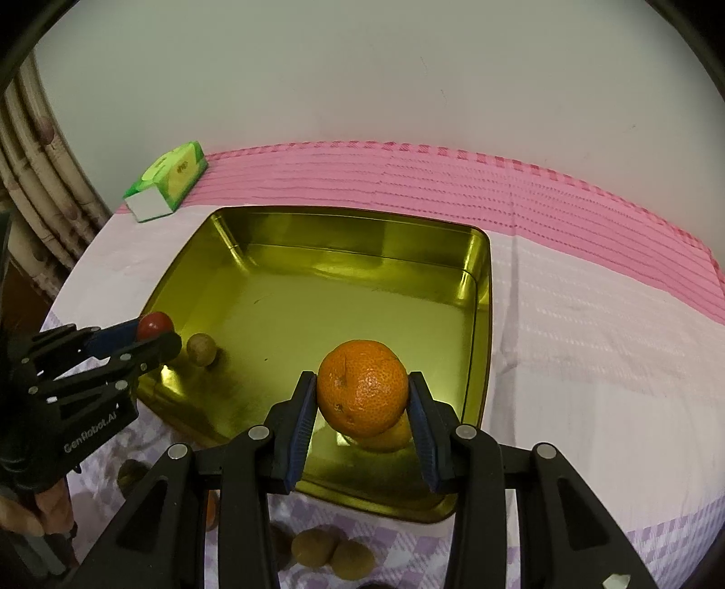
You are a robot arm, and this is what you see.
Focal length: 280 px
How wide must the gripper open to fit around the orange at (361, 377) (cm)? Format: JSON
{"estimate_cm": 3.6}
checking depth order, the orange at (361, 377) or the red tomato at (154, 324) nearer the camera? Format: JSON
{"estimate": "orange"}
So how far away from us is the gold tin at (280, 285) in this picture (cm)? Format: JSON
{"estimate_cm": 22.7}
